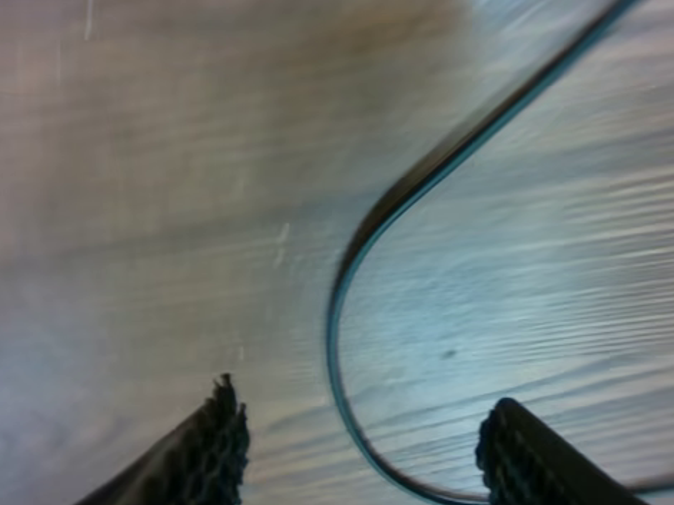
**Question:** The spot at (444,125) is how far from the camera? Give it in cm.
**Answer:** 14.1 cm

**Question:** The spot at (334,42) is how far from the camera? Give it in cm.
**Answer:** 13.4 cm

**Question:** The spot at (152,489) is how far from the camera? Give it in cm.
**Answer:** 6.1 cm

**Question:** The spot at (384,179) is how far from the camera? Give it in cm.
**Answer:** 15.2 cm

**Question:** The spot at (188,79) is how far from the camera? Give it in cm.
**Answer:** 14.5 cm

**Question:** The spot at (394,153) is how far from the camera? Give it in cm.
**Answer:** 14.8 cm

